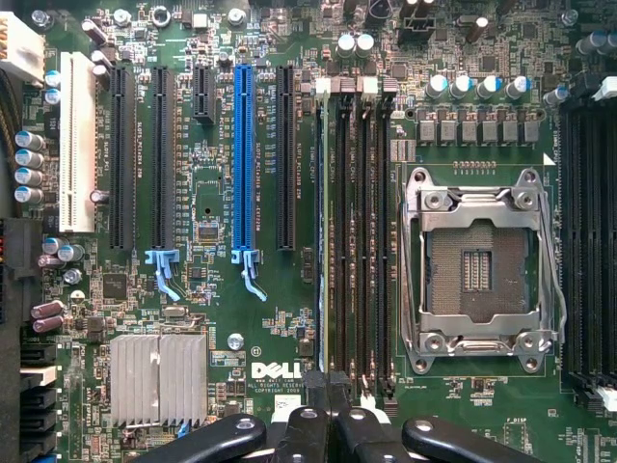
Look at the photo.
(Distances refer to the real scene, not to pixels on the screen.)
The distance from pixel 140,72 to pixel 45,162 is 6.7 cm.
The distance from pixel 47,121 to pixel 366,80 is 16.0 cm.
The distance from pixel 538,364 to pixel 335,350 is 10.3 cm.
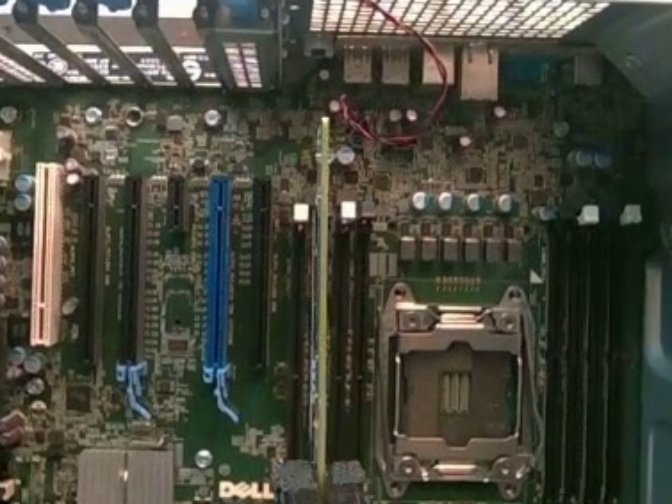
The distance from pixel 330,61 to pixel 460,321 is 14.1 cm.
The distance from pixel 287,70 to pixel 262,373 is 14.8 cm.
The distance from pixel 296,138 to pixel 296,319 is 8.8 cm.
